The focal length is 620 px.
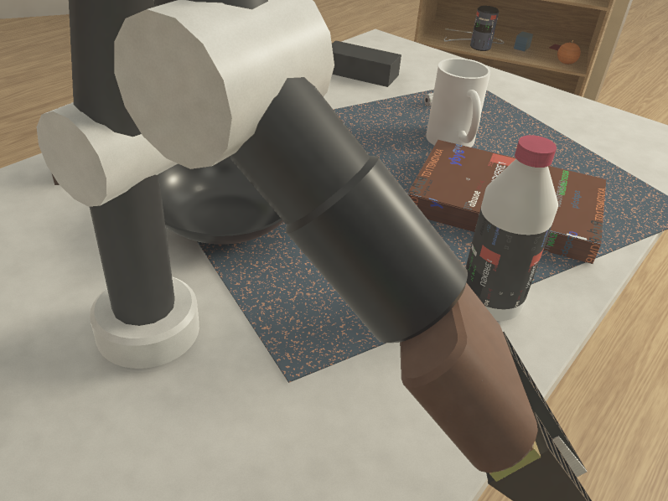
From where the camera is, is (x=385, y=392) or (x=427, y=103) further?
(x=427, y=103)

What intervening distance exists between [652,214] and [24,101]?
228.1cm

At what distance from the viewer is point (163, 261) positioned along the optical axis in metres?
0.48

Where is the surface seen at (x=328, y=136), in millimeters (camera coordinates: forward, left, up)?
(266, 3, 49)

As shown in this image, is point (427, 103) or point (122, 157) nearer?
point (122, 157)

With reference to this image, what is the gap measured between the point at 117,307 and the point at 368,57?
0.65 meters

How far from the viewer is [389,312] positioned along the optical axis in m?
0.28

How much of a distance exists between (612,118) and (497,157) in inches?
11.73

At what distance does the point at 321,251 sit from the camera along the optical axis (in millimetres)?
276

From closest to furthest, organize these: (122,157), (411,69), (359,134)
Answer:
1. (122,157)
2. (359,134)
3. (411,69)

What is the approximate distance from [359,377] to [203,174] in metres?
0.32

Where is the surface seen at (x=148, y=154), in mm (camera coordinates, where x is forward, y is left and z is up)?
(406, 122, 63)

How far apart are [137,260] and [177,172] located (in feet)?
0.82

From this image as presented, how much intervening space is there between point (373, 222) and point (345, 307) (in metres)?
0.32

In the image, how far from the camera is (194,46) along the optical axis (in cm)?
23.0

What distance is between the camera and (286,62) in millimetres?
258

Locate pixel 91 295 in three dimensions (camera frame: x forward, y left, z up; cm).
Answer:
(57.0, 22.4, -4.1)

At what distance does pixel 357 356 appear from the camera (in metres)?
0.53

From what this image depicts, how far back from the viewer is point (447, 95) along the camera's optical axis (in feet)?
2.59

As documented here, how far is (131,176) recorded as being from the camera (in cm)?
40.3

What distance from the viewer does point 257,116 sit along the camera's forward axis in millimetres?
254

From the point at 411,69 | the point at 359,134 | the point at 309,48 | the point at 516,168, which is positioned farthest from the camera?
the point at 411,69

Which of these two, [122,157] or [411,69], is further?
[411,69]
